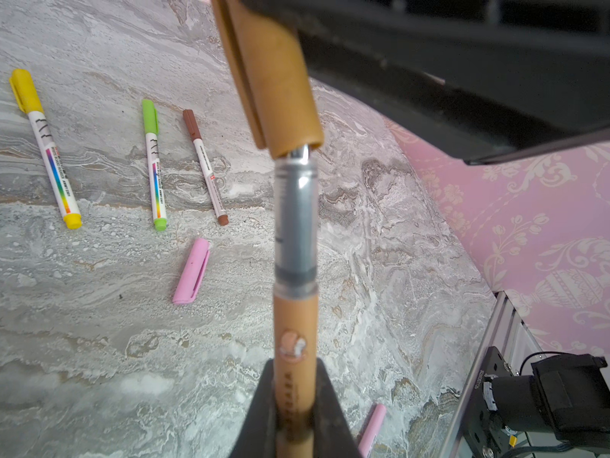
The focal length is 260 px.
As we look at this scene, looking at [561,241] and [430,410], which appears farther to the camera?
[561,241]

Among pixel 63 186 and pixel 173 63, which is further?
pixel 173 63

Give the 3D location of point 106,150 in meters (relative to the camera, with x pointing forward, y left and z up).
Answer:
(0.232, 0.185, 0.069)

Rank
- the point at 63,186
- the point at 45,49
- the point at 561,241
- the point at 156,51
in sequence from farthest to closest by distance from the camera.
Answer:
the point at 561,241 > the point at 156,51 > the point at 45,49 > the point at 63,186

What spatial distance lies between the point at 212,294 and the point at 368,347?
19.6 cm

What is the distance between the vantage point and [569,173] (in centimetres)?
52.5

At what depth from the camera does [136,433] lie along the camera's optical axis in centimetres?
16.7

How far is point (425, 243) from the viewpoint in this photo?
20.26 inches

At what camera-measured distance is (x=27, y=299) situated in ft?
0.532

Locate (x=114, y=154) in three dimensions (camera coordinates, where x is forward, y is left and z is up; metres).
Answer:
(0.235, 0.179, 0.066)

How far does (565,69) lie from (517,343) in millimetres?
695

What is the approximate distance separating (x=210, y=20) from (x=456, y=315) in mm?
634

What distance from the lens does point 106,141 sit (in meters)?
0.235

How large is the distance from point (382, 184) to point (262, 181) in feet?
0.925

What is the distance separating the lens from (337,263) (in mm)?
347

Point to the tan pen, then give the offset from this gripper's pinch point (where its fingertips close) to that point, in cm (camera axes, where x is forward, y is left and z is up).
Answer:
[296, 317], offset (-3.2, -0.2, 2.9)

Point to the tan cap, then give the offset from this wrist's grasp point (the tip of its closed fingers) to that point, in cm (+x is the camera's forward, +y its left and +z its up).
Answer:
(278, 78), offset (-4.2, 0.2, 7.8)

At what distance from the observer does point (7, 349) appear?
14.9 cm

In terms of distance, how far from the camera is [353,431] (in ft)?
0.847
